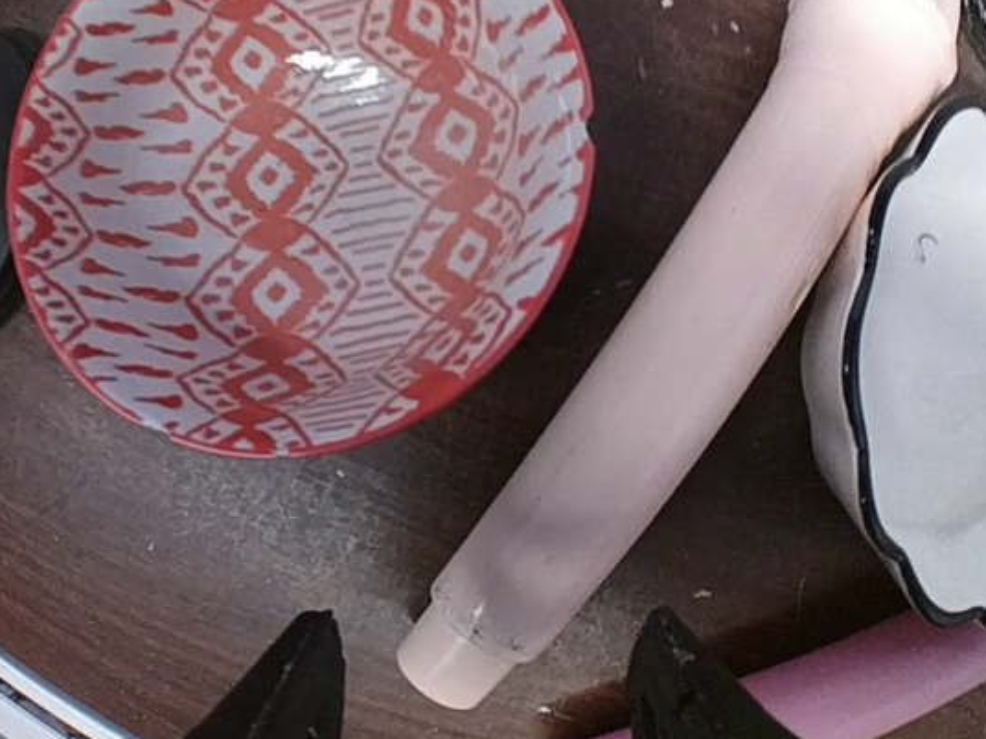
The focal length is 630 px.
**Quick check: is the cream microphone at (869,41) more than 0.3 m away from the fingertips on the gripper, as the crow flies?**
no

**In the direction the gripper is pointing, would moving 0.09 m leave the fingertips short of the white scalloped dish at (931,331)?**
no

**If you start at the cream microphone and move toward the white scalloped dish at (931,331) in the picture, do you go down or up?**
down

